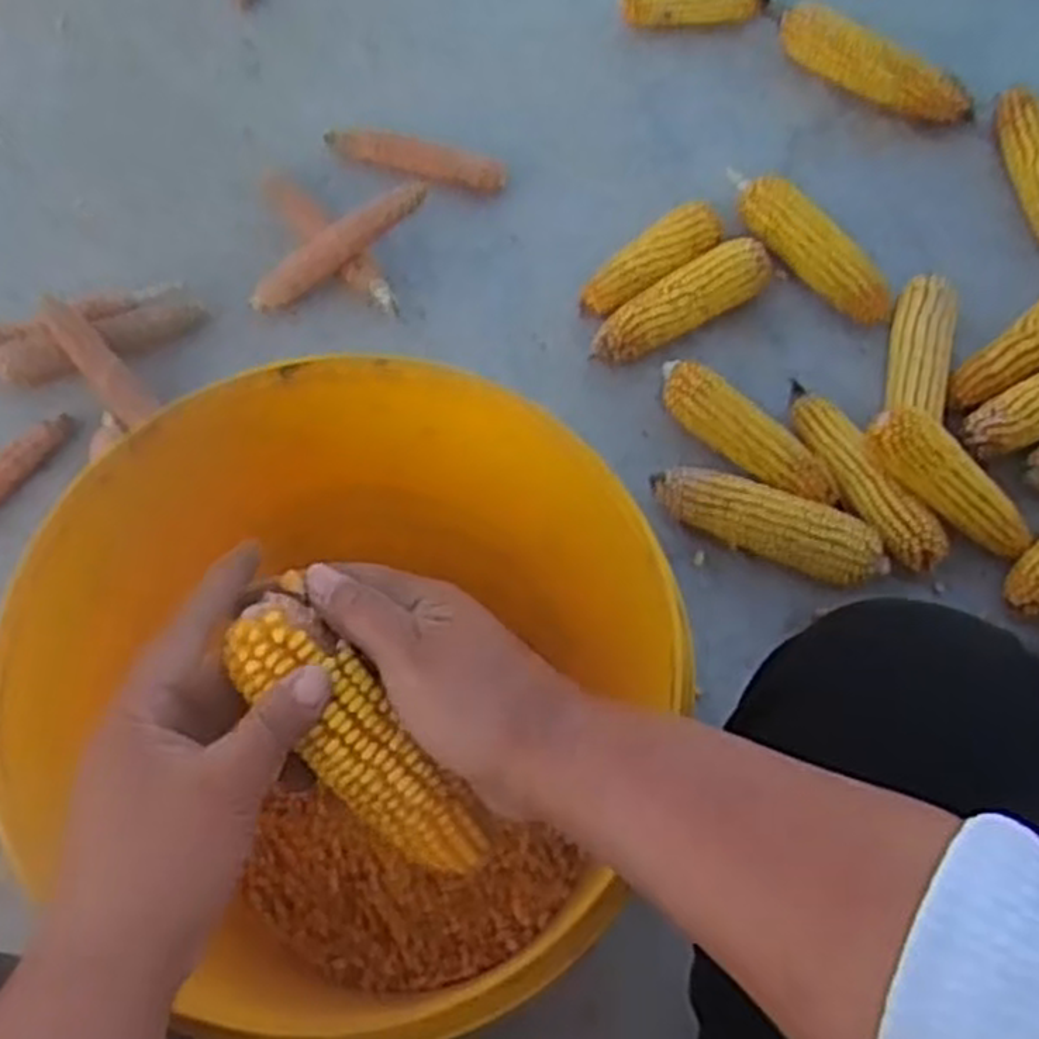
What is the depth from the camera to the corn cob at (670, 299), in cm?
90.7
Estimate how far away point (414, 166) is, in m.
0.973
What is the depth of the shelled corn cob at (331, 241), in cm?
92.4
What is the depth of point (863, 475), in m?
0.816
